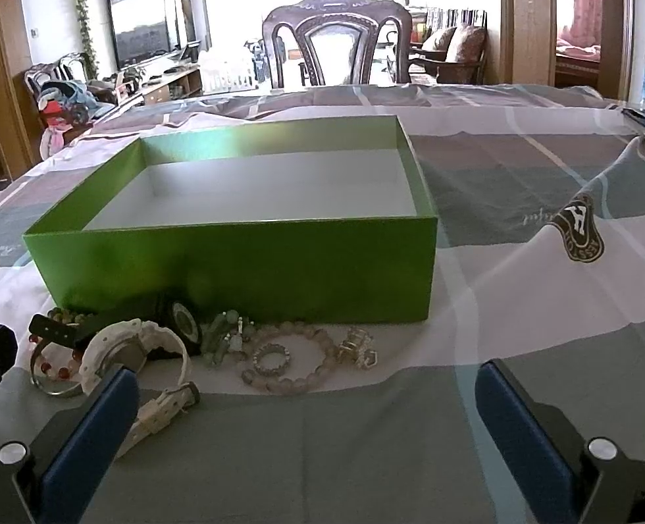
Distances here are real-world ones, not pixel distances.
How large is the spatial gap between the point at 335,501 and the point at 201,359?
4.80 inches

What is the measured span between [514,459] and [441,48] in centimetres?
349.7

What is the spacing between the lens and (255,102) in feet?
2.531

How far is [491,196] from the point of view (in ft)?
1.250

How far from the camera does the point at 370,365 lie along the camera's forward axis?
22.6 cm

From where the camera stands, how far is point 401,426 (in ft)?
0.627

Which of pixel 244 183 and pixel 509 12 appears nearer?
pixel 244 183

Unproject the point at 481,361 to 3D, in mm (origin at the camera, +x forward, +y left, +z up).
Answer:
(219, -93, -58)

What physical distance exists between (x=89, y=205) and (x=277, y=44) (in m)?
1.009

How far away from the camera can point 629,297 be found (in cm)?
24.3

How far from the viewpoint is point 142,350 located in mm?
218

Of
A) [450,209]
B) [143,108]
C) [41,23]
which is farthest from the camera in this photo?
[41,23]

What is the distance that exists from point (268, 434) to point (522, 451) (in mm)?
144

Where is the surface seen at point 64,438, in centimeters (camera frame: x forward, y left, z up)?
(6.6, 5.3, -3.7)

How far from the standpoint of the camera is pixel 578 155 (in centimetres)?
46.9

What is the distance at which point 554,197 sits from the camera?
0.374m

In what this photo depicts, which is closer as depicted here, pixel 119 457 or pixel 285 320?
pixel 119 457

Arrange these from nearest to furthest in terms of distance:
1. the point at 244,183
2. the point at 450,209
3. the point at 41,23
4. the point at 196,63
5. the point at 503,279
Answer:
the point at 503,279 → the point at 450,209 → the point at 244,183 → the point at 41,23 → the point at 196,63

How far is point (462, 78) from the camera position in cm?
248.0

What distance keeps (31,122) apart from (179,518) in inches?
141.71

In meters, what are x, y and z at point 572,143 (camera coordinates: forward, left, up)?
(0.511, -0.380, 0.175)

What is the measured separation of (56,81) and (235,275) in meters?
3.456

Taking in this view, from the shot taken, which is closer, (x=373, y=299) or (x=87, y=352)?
(x=87, y=352)
